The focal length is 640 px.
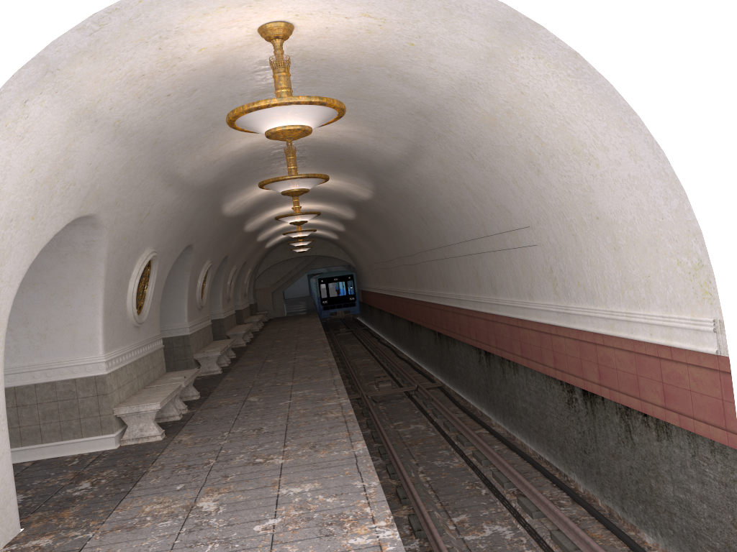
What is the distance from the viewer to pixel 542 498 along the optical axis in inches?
273

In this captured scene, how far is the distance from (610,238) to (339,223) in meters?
16.7

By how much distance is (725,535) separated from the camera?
4.97 metres

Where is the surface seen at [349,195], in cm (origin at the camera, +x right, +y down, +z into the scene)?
(-45, -193, 1518)

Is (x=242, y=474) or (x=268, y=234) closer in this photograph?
(x=242, y=474)

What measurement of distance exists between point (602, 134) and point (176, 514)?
187 inches

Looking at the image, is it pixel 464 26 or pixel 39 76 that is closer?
pixel 39 76

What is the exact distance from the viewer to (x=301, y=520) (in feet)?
16.4

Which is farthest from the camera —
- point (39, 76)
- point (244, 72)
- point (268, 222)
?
point (268, 222)

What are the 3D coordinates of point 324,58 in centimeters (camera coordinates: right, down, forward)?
(-42, -212, 620)

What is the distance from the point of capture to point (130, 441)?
8386mm

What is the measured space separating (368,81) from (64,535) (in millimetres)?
5144

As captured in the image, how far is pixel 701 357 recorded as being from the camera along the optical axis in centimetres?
483

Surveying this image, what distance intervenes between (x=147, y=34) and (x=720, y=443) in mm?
5310

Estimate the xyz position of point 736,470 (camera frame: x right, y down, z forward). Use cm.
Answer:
(273, 144, 474)

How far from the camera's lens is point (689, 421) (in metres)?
5.10

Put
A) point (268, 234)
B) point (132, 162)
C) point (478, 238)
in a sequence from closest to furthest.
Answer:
point (132, 162) → point (478, 238) → point (268, 234)

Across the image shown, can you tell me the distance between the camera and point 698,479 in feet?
17.2

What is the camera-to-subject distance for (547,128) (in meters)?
5.65

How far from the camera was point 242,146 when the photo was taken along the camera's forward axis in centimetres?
927

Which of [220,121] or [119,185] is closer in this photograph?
[119,185]

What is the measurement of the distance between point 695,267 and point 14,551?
18.7 feet

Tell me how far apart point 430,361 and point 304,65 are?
1142cm
